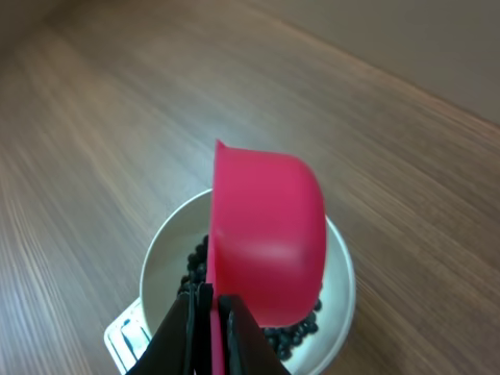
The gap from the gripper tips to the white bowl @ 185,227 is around 22.5 centimeters.
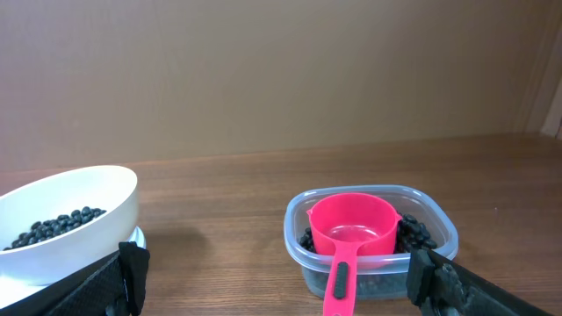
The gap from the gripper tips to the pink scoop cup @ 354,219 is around 25.2 centimeters.
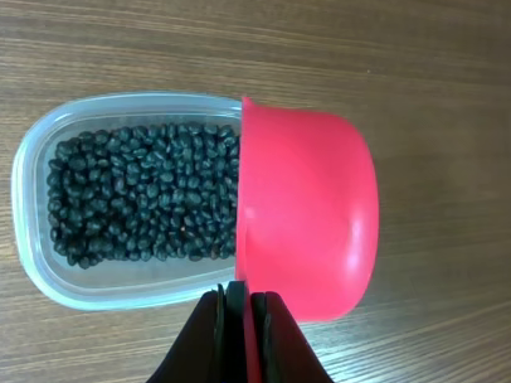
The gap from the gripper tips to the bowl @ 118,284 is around 16.7 centimeters.
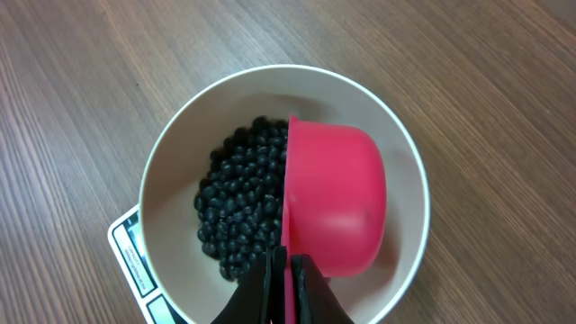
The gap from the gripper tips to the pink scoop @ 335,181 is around 5.4 centimeters.
